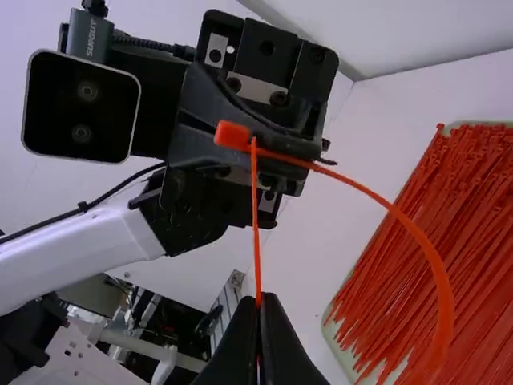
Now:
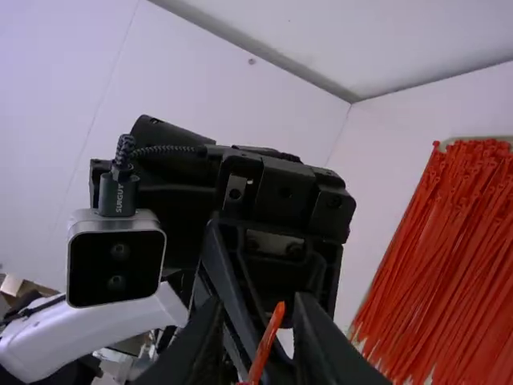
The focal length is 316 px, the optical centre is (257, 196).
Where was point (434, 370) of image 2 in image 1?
[410, 354]
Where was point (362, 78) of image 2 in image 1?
[370, 54]
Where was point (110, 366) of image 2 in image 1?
[83, 325]
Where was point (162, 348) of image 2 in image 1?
[138, 314]
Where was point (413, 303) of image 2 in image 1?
[396, 286]
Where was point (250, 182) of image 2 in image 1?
moved
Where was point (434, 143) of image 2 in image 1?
[438, 125]
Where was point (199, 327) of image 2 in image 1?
on the gripper
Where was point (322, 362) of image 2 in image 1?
on the gripper
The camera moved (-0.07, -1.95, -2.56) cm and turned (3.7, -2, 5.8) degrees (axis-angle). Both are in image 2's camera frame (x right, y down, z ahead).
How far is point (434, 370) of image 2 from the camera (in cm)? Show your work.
Match in image 1: (410, 354)
Lens distortion: small
Without the rotation = (410, 354) rotated by (-3.7, 2, -5.8) degrees = (447, 366)
Disparity in x = 447 - 434 = 13 px
Pixels from centre = 447 - 257 = 190 px
Depth = (focal length × move right - pixels from centre × move ahead) / disparity = (316 × (-0.07) - 190 × (-2.56)) / 13 = (-22.12 - (-486.4)) / 13 = 464.28 / 13 = 35.7 cm
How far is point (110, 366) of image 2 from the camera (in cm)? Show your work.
Match in image 1: (83, 325)
Lens distortion: small
Without the rotation = (83, 325) rotated by (-3.7, 2, -5.8) degrees = (107, 364)
Disparity in x = 107 - 110 = -3 px, too small to triangulate
Depth by eye ≈ 105.8 cm
